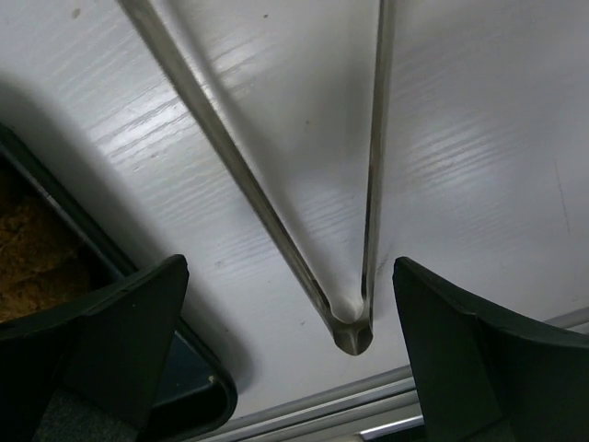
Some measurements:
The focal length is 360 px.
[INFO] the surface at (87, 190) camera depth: 7 inches
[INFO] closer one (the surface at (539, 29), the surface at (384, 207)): The surface at (539, 29)
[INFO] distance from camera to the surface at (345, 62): 6 inches
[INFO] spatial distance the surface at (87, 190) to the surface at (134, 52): 3 inches
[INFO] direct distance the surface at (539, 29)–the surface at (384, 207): 4 inches
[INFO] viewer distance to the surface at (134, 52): 6 inches
